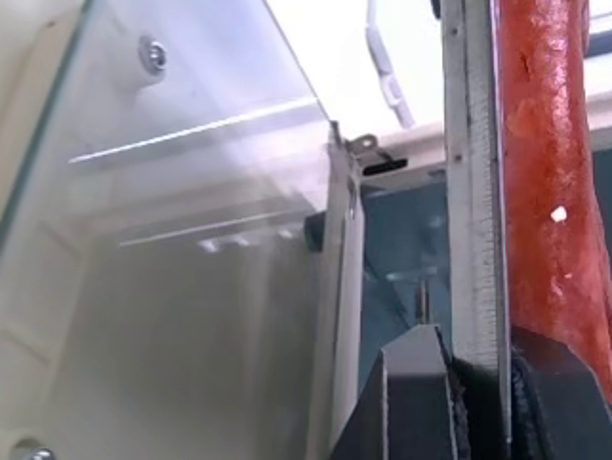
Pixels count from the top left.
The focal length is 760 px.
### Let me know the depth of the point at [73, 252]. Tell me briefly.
Somewhere near 220 millimetres.

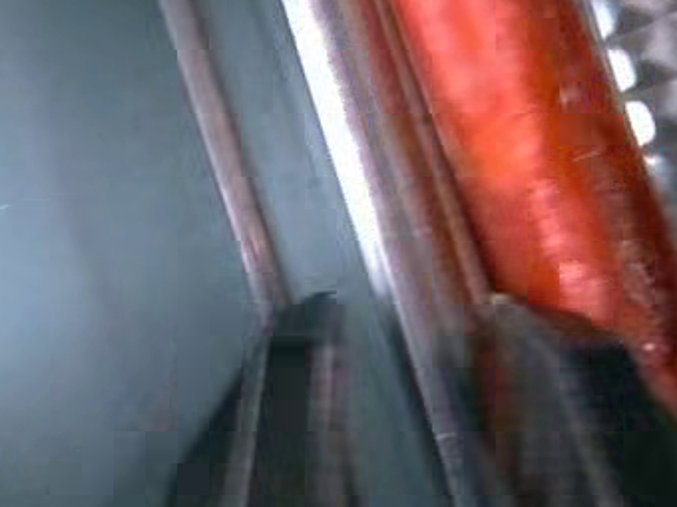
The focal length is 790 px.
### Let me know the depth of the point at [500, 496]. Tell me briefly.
Somewhere near 90 millimetres.

